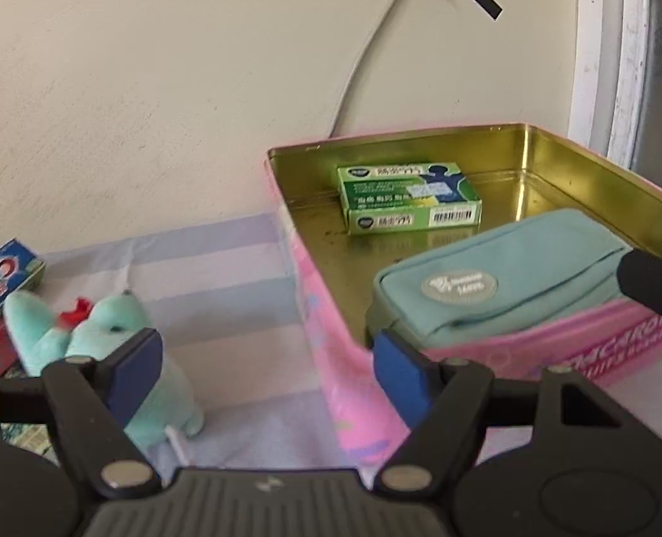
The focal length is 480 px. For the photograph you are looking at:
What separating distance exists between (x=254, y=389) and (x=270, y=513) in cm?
21.9

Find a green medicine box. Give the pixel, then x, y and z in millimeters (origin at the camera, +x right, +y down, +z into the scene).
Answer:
(408,198), at (69, -61, 414)

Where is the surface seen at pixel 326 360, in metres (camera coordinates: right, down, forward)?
(-0.002, 0.047, 0.242)

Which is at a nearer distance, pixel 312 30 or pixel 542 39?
pixel 312 30

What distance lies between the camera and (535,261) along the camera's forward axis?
306mm

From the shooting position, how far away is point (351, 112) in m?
0.46

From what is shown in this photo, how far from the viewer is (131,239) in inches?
16.83

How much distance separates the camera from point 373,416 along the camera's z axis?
20.3 cm

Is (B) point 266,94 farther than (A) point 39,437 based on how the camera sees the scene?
Yes

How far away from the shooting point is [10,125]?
34.2 centimetres

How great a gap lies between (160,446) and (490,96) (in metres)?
0.50

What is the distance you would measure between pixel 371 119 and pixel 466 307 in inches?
10.98

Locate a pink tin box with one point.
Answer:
(499, 359)

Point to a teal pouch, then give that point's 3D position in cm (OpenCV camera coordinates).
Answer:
(499, 278), at (10.9, 0.8, 29.4)

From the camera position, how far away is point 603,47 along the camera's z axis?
497 millimetres

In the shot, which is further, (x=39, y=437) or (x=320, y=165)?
(x=320, y=165)

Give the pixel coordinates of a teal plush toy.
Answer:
(100, 346)

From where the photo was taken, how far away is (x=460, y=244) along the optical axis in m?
0.32

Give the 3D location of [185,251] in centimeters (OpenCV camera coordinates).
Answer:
(-12.8, -1.5, 40.8)

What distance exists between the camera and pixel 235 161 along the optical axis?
0.45 meters

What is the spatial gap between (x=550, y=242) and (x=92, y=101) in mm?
395
